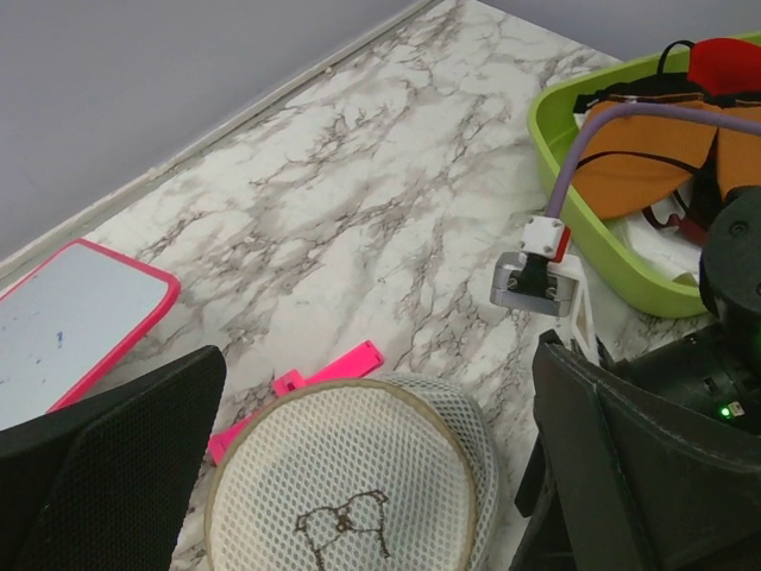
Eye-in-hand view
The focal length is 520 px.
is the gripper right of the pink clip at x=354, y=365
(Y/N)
Y
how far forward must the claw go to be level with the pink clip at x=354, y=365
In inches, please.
6.1 in more.
